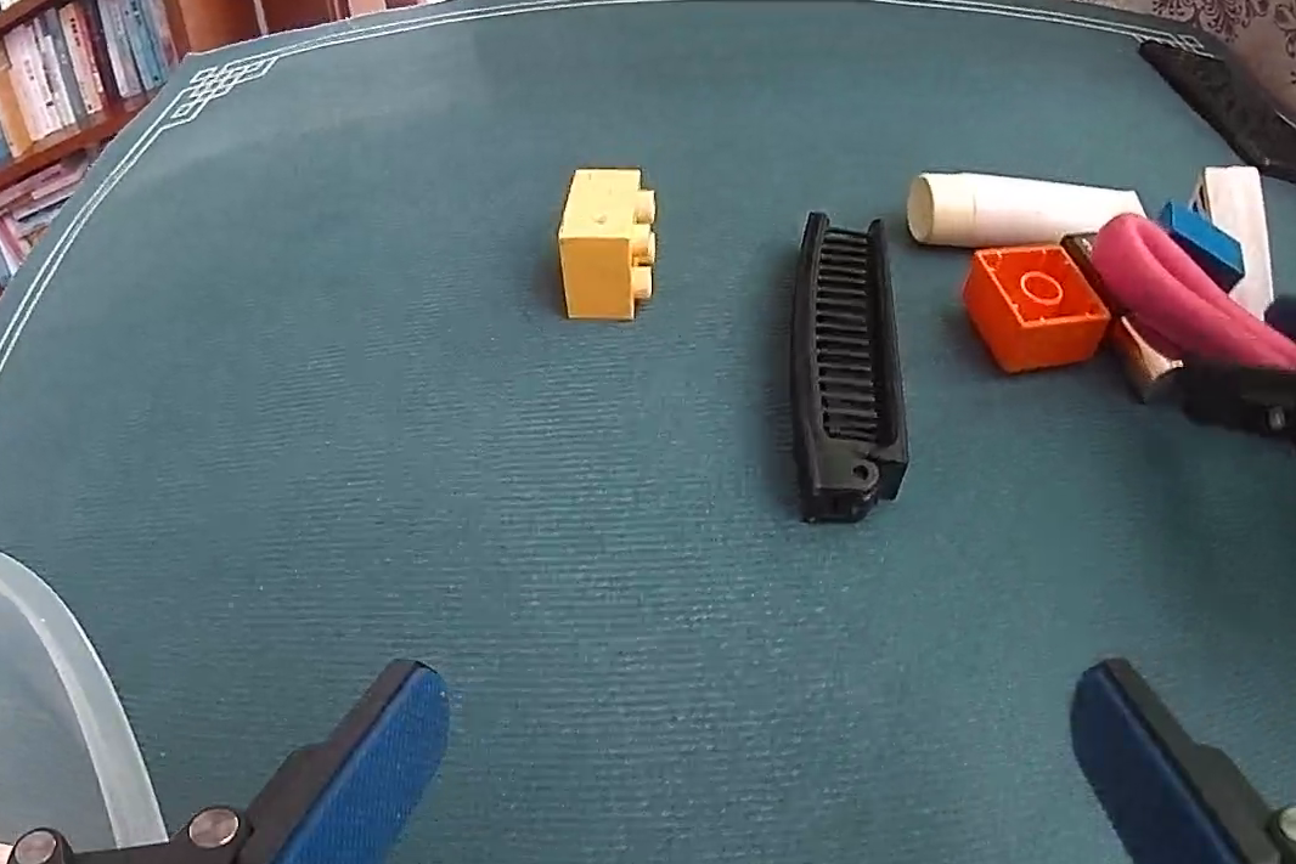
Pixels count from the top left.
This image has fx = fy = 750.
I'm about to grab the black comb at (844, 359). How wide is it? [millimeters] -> 27 millimeters
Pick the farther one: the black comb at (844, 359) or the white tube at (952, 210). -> The white tube
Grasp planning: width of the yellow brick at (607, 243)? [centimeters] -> 2.5 centimeters
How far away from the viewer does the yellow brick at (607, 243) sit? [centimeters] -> 18.4 centimeters
